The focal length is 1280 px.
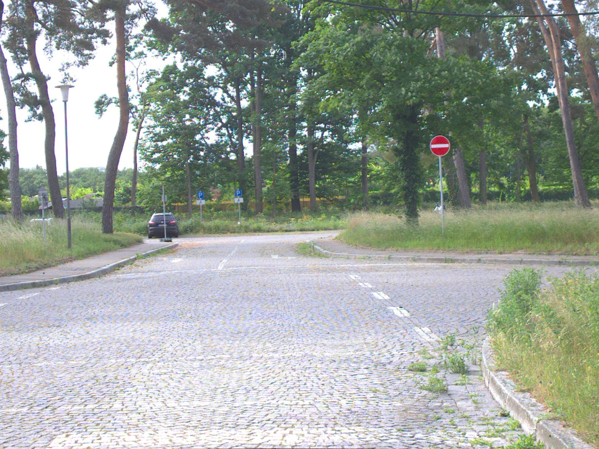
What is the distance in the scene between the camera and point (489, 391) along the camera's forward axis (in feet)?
33.8

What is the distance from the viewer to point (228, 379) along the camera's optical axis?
11078mm

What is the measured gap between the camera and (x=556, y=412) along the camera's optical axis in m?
8.61

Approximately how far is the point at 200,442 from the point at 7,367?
4863 mm

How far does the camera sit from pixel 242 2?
53842mm

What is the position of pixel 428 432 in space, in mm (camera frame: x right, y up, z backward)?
(875, -1397, -8699)

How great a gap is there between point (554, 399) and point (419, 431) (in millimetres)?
947

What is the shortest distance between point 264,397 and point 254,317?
6826 mm

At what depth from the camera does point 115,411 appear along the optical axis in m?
9.54

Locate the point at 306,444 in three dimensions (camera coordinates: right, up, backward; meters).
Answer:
(0.04, -1.39, -8.16)

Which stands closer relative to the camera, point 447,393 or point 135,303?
point 447,393

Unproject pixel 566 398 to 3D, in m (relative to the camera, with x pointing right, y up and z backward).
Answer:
(1.78, -1.16, -8.61)

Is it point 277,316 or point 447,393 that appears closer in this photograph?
point 447,393

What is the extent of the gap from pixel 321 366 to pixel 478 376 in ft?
4.95

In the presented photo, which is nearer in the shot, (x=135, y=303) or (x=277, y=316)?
(x=277, y=316)

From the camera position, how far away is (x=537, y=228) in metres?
34.0

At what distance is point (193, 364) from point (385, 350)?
6.74 ft

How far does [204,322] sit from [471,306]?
3957 mm

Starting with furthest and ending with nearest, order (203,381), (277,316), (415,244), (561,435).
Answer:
(415,244)
(277,316)
(203,381)
(561,435)

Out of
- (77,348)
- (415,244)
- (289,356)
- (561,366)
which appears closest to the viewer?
(561,366)

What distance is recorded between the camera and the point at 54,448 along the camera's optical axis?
26.4ft

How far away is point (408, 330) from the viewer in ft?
49.5

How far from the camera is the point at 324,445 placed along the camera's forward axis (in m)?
8.17
